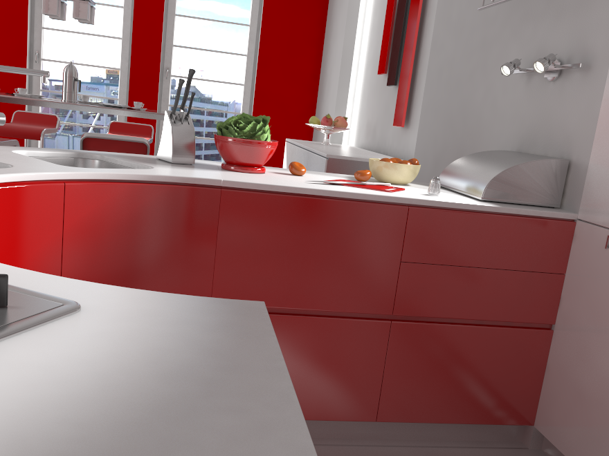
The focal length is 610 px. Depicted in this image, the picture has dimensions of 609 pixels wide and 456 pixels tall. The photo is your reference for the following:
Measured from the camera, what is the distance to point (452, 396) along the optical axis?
2.14 meters

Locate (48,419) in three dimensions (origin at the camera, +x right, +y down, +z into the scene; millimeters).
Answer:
(-169, 127, 403)

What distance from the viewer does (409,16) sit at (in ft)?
14.5

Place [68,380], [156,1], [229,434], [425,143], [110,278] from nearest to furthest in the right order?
[229,434] < [68,380] < [110,278] < [425,143] < [156,1]

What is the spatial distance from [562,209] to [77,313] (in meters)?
1.94

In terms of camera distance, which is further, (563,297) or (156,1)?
(156,1)

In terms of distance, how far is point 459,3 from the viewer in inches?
126

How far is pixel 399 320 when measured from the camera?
2.06 m

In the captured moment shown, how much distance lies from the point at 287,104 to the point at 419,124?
3280 millimetres

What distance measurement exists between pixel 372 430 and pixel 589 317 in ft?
2.71

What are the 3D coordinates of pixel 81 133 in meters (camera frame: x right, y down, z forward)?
(-2.36, -1.00, 6.51)

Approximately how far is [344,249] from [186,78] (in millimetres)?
5099

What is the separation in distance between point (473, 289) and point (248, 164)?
0.88 meters

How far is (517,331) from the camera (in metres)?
2.13

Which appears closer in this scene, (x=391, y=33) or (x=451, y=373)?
(x=451, y=373)

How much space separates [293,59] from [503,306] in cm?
503

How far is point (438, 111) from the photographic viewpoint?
3.36m

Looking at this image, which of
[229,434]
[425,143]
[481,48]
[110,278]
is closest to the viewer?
[229,434]

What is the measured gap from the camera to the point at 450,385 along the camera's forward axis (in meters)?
2.13

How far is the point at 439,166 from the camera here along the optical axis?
328 centimetres

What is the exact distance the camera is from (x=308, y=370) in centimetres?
203

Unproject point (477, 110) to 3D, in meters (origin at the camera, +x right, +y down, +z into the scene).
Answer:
(0.81, -0.55, 2.90)

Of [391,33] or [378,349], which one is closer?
[378,349]
